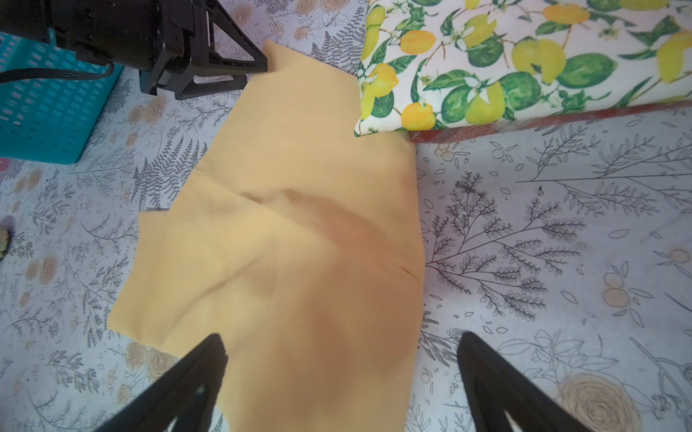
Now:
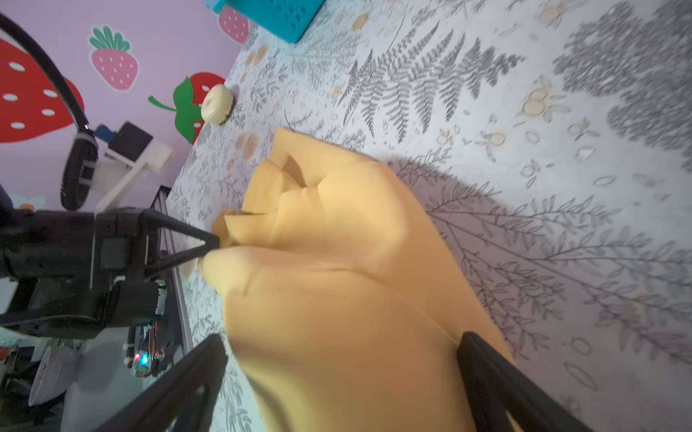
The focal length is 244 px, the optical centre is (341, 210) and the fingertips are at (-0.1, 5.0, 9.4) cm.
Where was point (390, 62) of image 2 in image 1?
[161, 164]
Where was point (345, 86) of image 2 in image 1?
[132, 187]
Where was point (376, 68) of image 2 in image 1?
[152, 170]
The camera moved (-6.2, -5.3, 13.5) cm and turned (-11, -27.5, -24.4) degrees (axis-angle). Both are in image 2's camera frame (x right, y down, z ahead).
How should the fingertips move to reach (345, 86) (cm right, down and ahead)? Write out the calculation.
Match in image 1: (132, 187)
Lens distortion: small
Corrected for the turn = (132, 187) rotated by (11, 27.5, 24.4) degrees = (306, 100)
Parallax in x = 306 - 345 = -39 px
Pixels from centre = 306 - 341 = -35 px
Depth = (focal length * move right - pixels from centre * move ahead) / parallax = (244 * (-6.2) - (-35) * 13.5) / (-39) = (-1512.8 - (-472.5)) / (-39) = -1040.3 / (-39) = 26.7 cm
Right of the camera: about 0.4 cm
Down from the camera: about -12.8 cm
Offset = (right, down, depth) - fingertips = (0.4, -12.8, 26.7) - (-0.1, 5.0, 9.4) = (0.5, -17.8, 17.3) cm
Would the fingertips close on that exact spot? no
